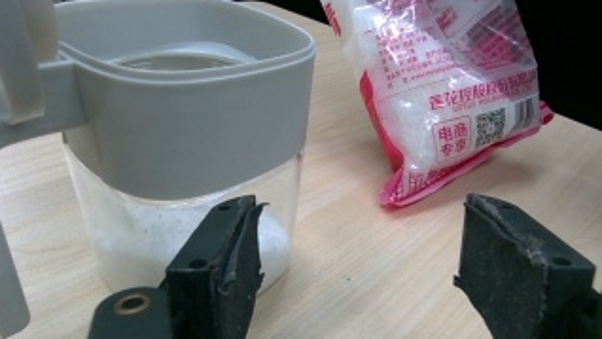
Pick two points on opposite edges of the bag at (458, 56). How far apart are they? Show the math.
Real span: about 10.9 cm
Edges: (361, 87), (526, 36)
Apparent span = sqrt((526 - 361)^2 + (87 - 36)^2) = 173 px
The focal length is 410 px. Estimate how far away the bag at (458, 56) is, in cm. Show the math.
Distance from the camera = focal length * real span / apparent span = 410 * 10.9 / 173 = 25.8 cm
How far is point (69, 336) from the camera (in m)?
0.151
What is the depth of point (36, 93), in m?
0.079
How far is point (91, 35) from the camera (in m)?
0.136
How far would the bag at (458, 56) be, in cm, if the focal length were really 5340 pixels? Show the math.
Distance from the camera = focal length * real span / apparent span = 5340 * 10.9 / 173 = 336.5 cm
